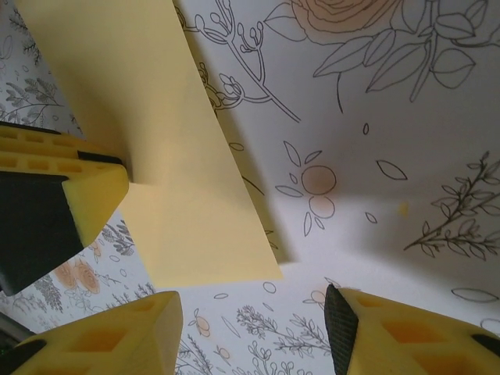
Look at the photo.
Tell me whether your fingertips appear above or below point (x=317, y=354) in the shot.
above
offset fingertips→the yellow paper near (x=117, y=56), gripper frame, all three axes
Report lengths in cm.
6.4 to the left, 6.7 up, 8.6 forward
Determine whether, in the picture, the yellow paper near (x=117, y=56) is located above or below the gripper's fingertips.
above
